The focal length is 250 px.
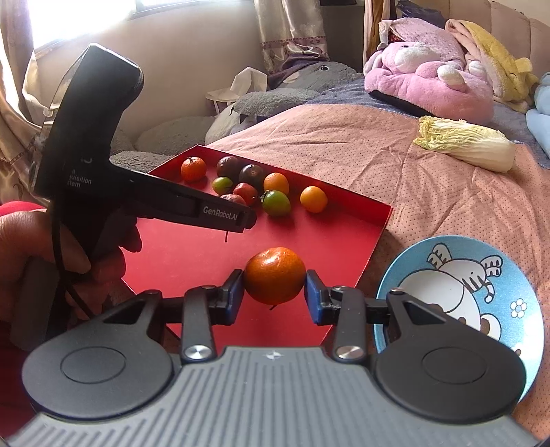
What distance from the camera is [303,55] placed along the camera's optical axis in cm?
126.2

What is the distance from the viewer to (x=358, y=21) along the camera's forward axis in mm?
1182

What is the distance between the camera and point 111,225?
12.9 centimetres

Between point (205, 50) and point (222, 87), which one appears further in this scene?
point (222, 87)

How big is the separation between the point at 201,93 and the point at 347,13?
3.449 ft

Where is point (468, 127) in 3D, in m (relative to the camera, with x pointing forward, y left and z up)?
(0.350, -0.353, 0.161)

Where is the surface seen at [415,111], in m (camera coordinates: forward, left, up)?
(0.499, -0.329, 0.243)

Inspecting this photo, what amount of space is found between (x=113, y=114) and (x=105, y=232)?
0.226 feet

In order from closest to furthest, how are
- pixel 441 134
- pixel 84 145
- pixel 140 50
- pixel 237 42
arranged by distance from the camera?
1. pixel 84 145
2. pixel 441 134
3. pixel 140 50
4. pixel 237 42

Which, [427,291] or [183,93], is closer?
[427,291]

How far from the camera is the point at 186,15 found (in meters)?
0.97

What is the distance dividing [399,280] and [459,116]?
1.433ft

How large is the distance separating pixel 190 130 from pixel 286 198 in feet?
3.04

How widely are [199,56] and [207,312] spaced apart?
1.44 m

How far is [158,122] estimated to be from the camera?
1138 millimetres

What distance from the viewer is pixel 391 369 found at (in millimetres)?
47

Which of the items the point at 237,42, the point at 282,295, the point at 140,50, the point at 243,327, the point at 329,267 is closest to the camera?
the point at 282,295

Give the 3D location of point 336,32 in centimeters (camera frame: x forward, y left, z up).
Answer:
(129.0, -39.2, 115.5)

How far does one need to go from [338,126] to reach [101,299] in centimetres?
48.5

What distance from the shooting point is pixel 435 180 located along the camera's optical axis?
1.134 feet

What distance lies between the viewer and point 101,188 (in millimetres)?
103

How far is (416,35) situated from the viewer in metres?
0.83

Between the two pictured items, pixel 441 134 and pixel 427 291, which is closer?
pixel 427 291
